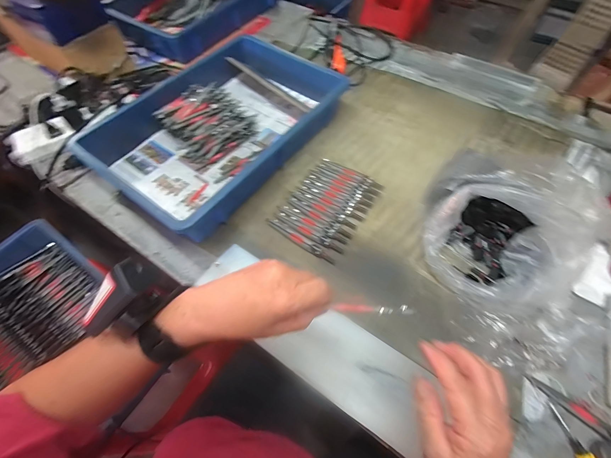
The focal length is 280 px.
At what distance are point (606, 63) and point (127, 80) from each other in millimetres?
2014

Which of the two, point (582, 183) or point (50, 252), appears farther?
point (50, 252)

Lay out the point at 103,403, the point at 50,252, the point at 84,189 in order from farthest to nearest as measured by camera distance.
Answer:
the point at 50,252 > the point at 84,189 > the point at 103,403

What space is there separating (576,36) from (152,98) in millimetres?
1350

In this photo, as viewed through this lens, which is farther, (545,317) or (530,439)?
(545,317)

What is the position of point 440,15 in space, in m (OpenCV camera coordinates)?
(0.935, -1.477, 1.932)

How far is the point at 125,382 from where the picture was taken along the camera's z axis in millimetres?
238

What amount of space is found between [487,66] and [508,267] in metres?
0.54

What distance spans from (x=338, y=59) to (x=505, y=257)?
52.8 cm

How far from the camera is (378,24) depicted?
1.80 m

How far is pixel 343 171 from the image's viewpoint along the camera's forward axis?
0.51 meters

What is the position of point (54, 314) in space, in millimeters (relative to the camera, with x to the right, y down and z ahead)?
(-471, 160, 524)

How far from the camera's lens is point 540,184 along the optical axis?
39.4 centimetres

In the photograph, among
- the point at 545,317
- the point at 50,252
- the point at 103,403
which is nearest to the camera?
the point at 103,403

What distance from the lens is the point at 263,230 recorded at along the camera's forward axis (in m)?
0.46

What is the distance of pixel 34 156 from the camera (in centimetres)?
52.6

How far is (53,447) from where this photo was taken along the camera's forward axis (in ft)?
0.69

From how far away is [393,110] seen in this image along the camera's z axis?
24.10 inches

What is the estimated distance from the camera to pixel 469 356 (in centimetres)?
23.8

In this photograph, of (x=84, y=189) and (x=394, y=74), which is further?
(x=394, y=74)

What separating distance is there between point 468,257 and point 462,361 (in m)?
0.24

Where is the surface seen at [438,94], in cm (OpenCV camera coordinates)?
(30.2, -30.5, 63.5)

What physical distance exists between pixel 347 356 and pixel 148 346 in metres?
0.23
